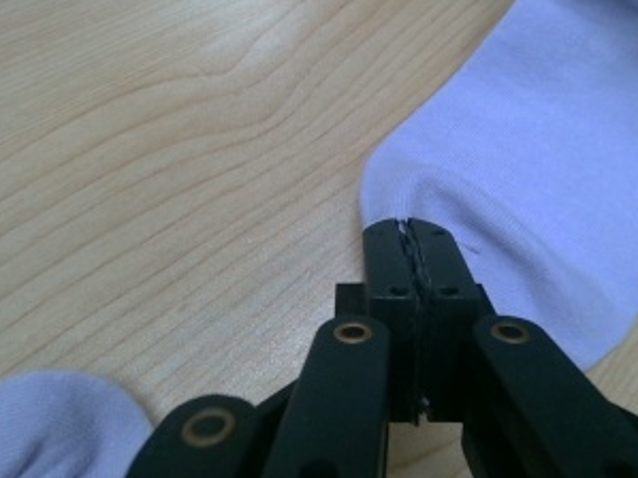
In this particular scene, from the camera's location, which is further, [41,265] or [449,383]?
[41,265]

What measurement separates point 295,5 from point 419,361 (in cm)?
14.3

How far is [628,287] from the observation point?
0.359 ft

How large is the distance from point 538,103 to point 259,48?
0.095 metres

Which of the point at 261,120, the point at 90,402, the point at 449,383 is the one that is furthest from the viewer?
the point at 261,120

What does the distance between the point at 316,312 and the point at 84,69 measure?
112 millimetres

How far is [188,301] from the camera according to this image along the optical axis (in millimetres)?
121

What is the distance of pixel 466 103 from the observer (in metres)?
0.141

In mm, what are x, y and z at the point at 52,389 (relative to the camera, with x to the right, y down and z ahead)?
(-56, 32, 102)

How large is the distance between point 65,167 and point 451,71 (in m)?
0.125

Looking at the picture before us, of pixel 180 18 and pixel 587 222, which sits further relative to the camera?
pixel 180 18

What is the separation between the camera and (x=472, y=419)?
0.239 ft

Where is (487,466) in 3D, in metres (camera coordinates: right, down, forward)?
(0.025, 0.034, 0.067)

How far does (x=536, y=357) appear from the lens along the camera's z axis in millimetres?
63

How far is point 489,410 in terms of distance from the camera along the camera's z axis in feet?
0.216

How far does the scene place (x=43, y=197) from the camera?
13.5cm

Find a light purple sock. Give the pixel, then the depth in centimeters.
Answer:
[587,156], 12.9 centimeters

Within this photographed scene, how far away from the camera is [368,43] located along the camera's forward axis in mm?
161
